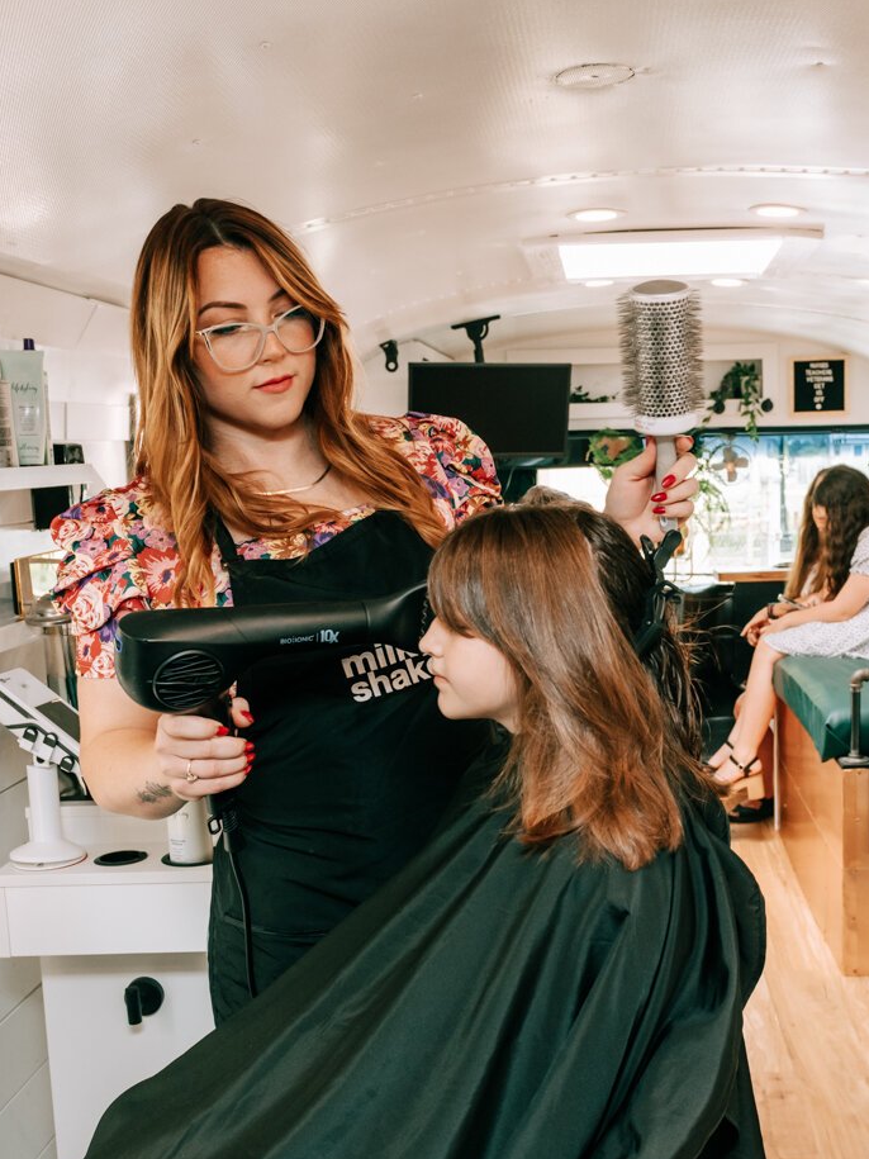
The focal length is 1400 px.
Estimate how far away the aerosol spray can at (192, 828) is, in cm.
247.9
